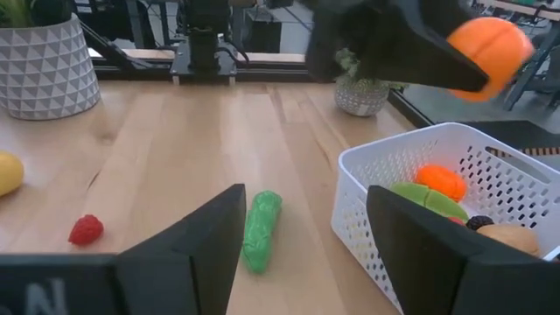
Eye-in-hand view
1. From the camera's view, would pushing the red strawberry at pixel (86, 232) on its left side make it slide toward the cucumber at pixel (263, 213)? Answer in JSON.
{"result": "yes"}
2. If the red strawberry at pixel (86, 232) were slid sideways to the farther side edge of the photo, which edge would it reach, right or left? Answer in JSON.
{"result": "right"}
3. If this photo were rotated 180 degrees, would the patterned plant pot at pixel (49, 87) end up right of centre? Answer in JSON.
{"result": "yes"}
